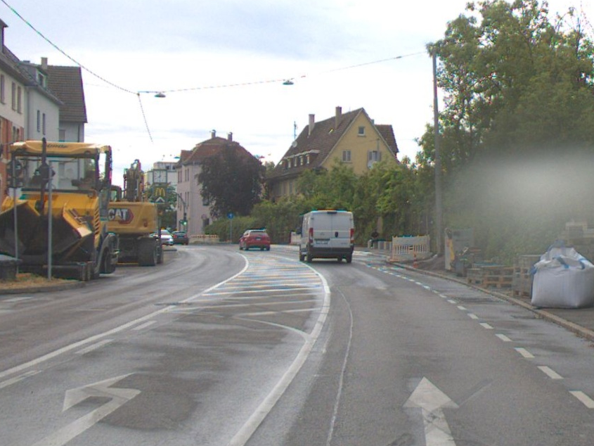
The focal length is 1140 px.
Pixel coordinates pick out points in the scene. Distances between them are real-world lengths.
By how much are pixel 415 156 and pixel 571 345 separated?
60.9 metres

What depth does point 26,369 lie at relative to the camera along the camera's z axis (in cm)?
1230

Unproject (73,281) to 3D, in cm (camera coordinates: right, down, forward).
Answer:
(-558, 140, 2971)

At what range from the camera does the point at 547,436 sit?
26.9 feet

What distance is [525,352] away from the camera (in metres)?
14.0

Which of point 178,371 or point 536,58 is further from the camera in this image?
point 536,58

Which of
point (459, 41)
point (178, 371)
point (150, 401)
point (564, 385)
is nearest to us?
point (150, 401)

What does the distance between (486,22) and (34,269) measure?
30575 millimetres

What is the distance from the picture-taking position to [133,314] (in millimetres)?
19820

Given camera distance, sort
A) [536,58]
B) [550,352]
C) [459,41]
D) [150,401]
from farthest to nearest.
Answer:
[459,41]
[536,58]
[550,352]
[150,401]

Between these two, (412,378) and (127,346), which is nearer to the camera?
(412,378)

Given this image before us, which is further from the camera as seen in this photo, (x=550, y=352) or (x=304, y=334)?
(x=304, y=334)

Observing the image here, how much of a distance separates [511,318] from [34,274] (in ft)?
51.7

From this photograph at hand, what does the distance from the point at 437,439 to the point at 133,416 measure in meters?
2.49

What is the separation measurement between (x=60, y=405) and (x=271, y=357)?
381cm

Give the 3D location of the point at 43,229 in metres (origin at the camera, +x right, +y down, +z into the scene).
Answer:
(-7.02, 0.17, 33.11)

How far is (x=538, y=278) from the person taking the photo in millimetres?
20792

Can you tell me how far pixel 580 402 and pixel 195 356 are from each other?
5.12 m

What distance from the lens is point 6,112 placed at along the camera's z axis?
6518 centimetres

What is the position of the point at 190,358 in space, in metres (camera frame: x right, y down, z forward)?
(-1.19, 1.46, 13.20)

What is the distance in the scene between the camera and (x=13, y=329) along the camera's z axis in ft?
55.8

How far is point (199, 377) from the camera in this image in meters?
11.5

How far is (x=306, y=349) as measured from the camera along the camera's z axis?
1403 cm
